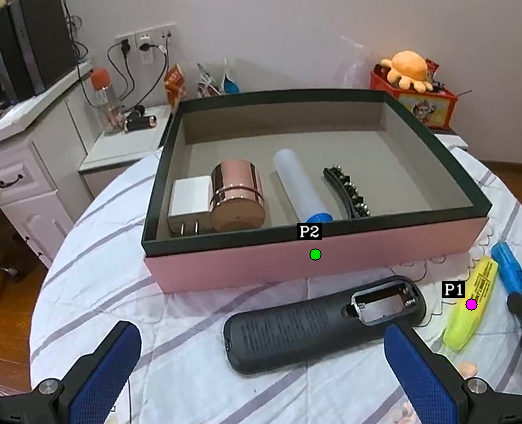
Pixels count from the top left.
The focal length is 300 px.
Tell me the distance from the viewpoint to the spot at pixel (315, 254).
20.4 centimetres.
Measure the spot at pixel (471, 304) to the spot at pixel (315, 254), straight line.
13.5 centimetres.
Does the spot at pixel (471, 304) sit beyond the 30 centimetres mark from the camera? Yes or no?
No.
